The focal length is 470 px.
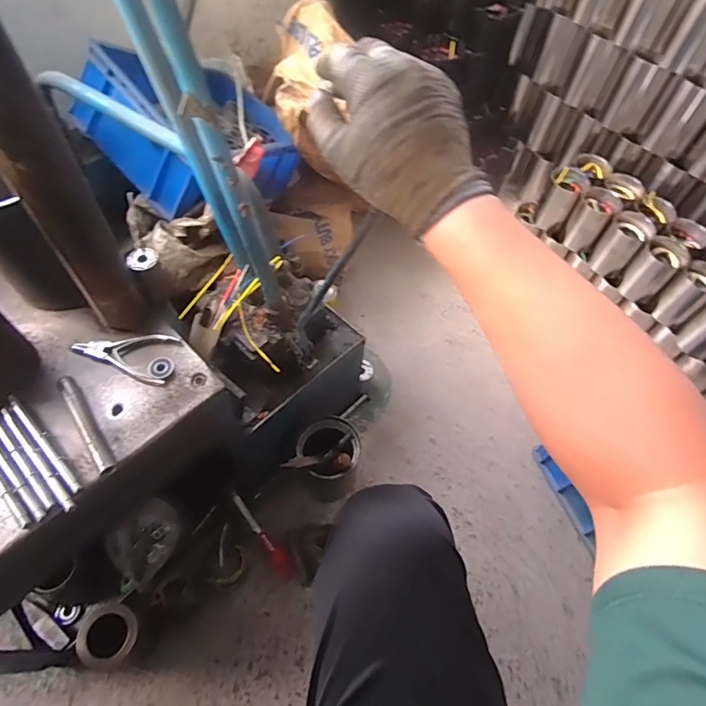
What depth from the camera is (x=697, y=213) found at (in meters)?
1.142

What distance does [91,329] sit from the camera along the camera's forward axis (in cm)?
65.0

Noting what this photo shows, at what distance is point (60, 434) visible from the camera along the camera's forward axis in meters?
0.570

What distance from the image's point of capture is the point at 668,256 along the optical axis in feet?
3.474

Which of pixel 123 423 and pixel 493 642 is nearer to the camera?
pixel 123 423

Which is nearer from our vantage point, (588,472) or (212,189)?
(588,472)

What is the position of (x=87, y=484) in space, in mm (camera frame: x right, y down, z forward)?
(-302, 150, 539)

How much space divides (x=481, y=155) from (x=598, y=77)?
0.327 meters

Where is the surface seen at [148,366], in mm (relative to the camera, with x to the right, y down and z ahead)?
(-268, 18, 619)

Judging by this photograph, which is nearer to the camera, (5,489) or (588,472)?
(588,472)

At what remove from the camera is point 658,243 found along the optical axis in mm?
1071

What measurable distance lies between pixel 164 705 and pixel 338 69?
3.152ft

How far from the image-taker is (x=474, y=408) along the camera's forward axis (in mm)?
1084

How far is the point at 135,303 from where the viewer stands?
25.42 inches

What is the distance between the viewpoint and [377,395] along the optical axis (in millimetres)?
1101

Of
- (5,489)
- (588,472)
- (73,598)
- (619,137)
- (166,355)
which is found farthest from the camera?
(619,137)

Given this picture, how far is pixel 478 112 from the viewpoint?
1.331 m

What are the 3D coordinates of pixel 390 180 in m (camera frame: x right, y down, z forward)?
(0.026, -0.120, 0.331)

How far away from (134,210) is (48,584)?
64.2cm

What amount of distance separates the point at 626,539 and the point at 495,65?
1352mm

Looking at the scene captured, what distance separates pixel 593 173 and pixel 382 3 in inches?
27.23

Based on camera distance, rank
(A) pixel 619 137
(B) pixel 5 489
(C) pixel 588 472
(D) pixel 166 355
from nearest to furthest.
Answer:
1. (C) pixel 588 472
2. (B) pixel 5 489
3. (D) pixel 166 355
4. (A) pixel 619 137

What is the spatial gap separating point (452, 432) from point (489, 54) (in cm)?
98.8
